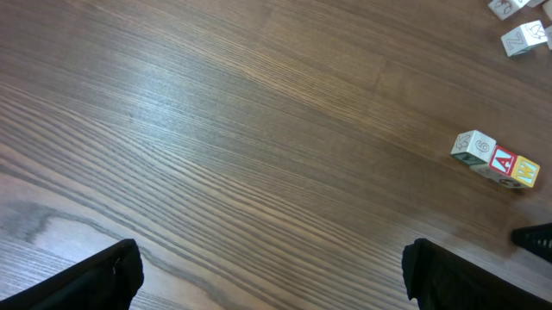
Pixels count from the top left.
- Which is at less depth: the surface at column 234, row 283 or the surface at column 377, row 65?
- The surface at column 234, row 283.
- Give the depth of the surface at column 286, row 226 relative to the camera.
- 0.326 m.
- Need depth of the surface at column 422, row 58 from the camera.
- 0.370 m.
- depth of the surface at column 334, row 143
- 0.344 m.
